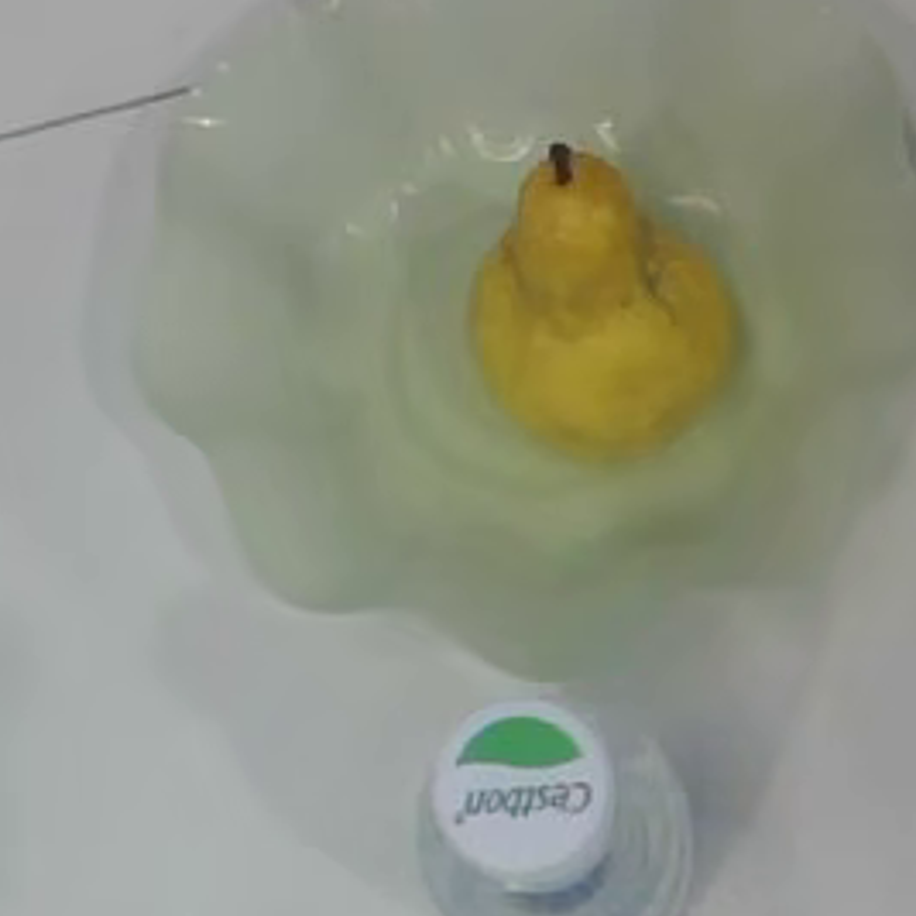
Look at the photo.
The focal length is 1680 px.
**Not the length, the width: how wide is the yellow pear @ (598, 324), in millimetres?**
Around 72 millimetres across.

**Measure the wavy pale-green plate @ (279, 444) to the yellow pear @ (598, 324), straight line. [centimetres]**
The distance is about 9.6 centimetres.

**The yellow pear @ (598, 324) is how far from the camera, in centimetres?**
It's about 43.0 centimetres away.

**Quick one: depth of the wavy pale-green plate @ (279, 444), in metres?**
Around 0.464 metres.

